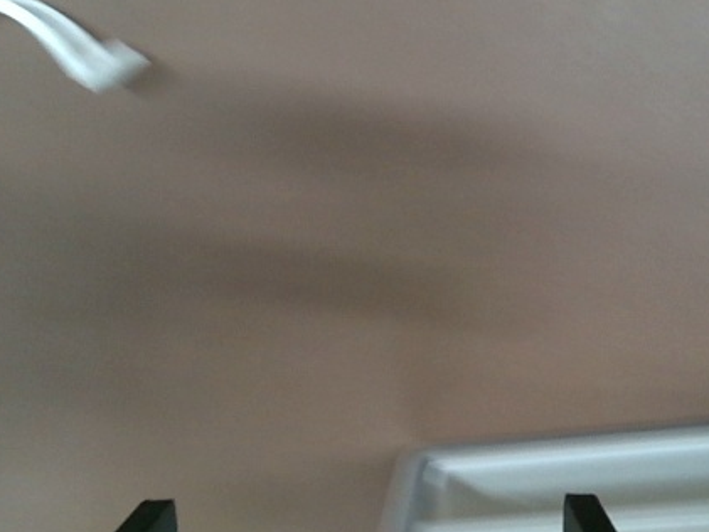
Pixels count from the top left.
> Estimate the distance between the camera and point [413, 117]. Tell me briefly.
I'd estimate 34.0 centimeters.
> what's the real distance point [477, 502] to point [88, 231]
Tell me briefly.
roughly 27.9 centimeters
> Guess how far point [29, 93] is from the lens. Tell me briefly.
Approximately 38.1 centimeters.
> How far does the camera sit from point [477, 502]? Tell me briefly.
I'd say 37.0 centimeters.
> Give me the depth of point [142, 229]. Tell me briefly.
That's 39.5 centimeters.
> i need the depth for point [88, 231]
Tell me briefly.
I'd say 40.3 centimeters.
> What's the depth to point [170, 470]? Tell me briefly.
That's 45.2 centimeters.
> How far would I have to move to get from point [413, 117] to point [170, 470] in a straight line? Tell me briefly.
I'd say 28.8 centimeters.
